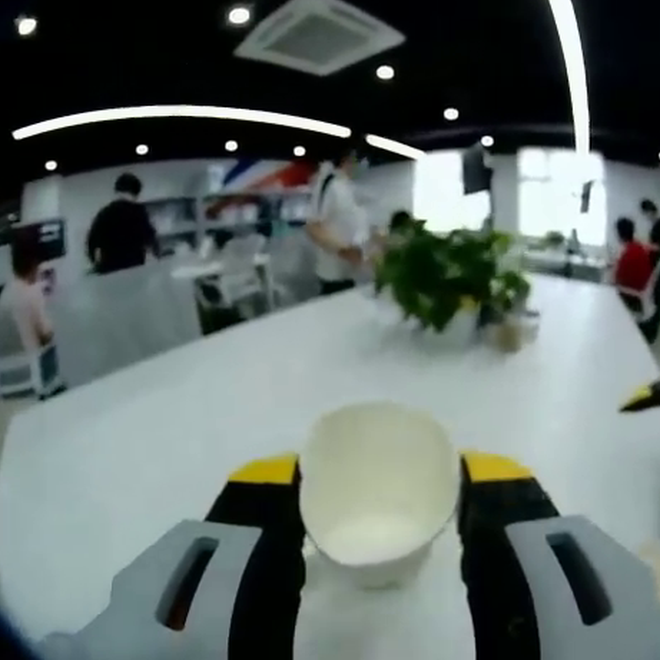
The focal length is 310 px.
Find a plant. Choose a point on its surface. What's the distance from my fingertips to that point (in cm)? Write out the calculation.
Where the fingertips would meet: at (364, 442), depth: about 12.4 cm
Plant: at (434, 274), depth: about 62.5 cm
Forward = object depth - fingertip depth = 62.5 - 12.4 = 50.1 cm
Right of the fingertips: about 13.6 cm
Down from the fingertips: about -15.6 cm
Straight-line distance = sqrt(forward^2 + right^2 + down^2) = sqrt(50.1^2 + 13.6^2 + (-15.6)^2) = 54.2 cm
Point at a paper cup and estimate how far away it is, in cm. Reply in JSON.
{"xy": [377, 463], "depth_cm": 10.6}
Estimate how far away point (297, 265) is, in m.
2.842
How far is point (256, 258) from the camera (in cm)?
271.4
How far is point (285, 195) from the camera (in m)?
4.930
